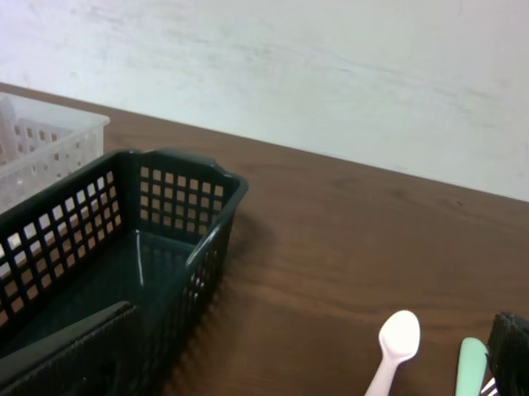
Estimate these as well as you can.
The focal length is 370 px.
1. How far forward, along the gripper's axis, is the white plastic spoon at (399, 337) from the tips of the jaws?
6.2 in in the pointing direction.
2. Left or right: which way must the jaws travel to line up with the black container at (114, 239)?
Left, I think.
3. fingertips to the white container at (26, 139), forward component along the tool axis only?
Roughly 12.0 in.
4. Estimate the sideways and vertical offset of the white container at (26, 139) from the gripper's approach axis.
The alignment correction needed for the white container at (26, 139) in the end effector's frame is 12.1 in left and 1.1 in down.
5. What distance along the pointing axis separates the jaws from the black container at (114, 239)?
8.8 in or so.
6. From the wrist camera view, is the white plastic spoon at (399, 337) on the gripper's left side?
No
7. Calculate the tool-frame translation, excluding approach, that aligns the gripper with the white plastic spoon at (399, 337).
It's 2.7 in right and 6.2 in down in the gripper's frame.
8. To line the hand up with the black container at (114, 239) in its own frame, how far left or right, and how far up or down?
The alignment correction needed for the black container at (114, 239) in the gripper's own frame is 7.4 in left and 4.0 in down.
